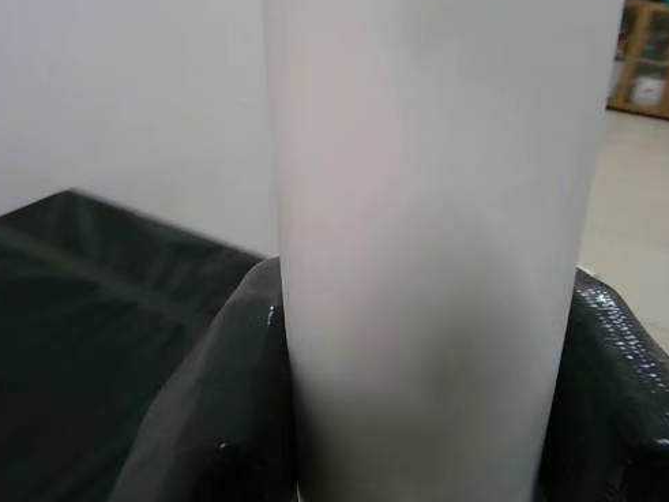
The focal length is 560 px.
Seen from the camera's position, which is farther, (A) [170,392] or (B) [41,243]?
(B) [41,243]

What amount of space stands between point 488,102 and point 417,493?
0.045 metres

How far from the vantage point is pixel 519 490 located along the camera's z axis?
2.70 inches

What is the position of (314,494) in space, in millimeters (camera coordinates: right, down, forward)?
(-3, 32, 73)

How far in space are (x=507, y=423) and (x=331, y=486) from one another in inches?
0.92

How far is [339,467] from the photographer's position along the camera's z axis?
0.221 feet

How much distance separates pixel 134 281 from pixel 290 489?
42.7cm

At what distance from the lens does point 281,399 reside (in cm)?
6.4

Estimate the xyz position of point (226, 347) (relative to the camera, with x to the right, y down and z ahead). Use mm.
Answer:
(-12, 11, 65)

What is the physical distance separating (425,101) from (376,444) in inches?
1.50

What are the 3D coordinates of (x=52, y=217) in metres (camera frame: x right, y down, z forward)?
(-0.279, -0.033, 0.560)

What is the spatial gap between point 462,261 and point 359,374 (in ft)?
0.056

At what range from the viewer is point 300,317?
64 millimetres

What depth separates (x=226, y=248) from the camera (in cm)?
51.0

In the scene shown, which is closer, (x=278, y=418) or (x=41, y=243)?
(x=278, y=418)

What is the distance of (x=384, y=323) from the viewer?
0.058 meters

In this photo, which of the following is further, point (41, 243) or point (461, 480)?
point (41, 243)

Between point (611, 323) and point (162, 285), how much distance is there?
0.433 meters

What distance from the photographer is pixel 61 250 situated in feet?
1.664

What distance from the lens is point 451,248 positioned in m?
0.055

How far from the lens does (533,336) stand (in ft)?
0.195
